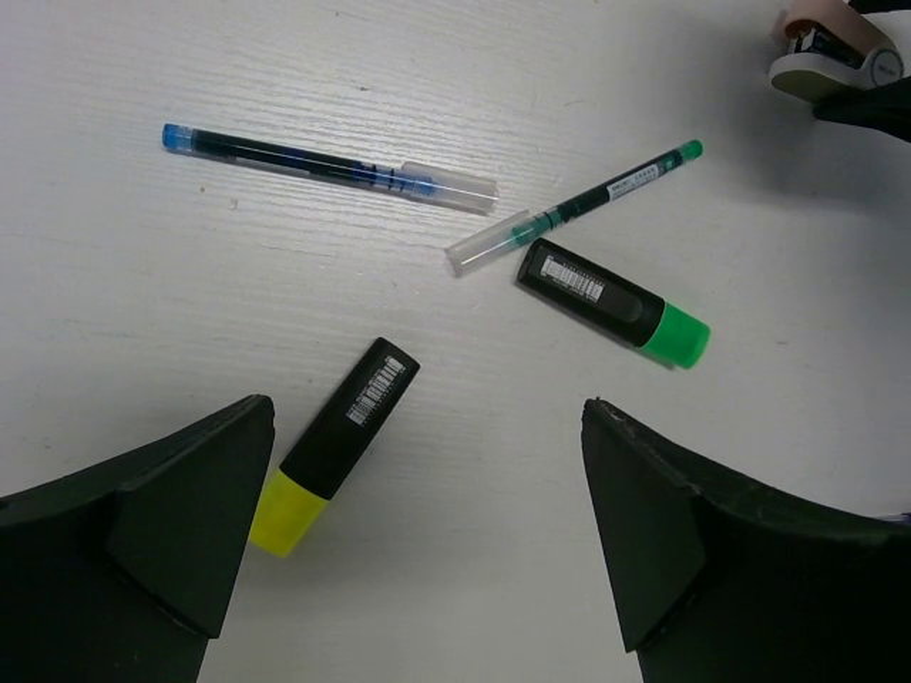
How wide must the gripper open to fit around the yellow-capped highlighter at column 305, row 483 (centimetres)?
around 2.6 cm
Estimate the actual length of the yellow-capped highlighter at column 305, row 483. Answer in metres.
around 0.104 m
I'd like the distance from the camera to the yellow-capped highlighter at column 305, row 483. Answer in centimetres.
around 24.0 cm
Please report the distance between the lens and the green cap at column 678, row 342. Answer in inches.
around 11.0 in
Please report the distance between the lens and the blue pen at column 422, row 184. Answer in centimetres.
around 24.5 cm
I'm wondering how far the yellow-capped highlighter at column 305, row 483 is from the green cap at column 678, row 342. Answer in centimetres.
around 19.2 cm
